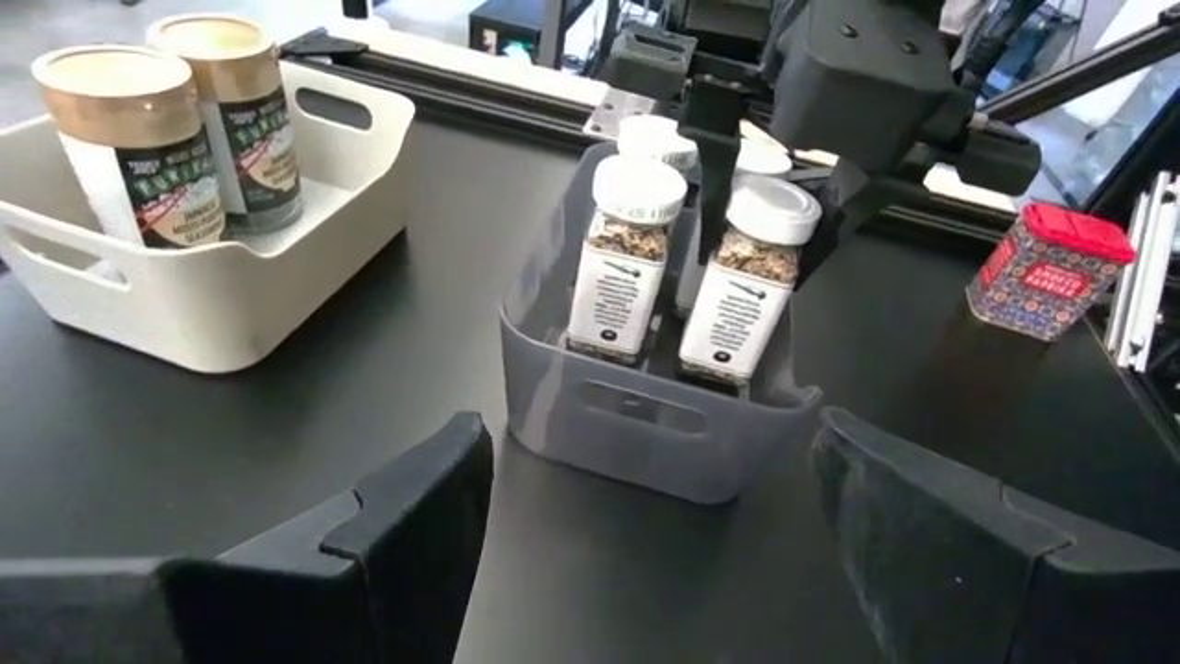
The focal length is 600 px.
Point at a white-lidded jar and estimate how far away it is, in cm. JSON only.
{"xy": [640, 187], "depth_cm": 28.4}
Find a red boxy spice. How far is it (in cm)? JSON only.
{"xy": [1062, 251], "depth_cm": 40.3}
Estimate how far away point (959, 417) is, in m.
0.371
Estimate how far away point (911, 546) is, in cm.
7.7
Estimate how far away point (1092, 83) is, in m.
0.426
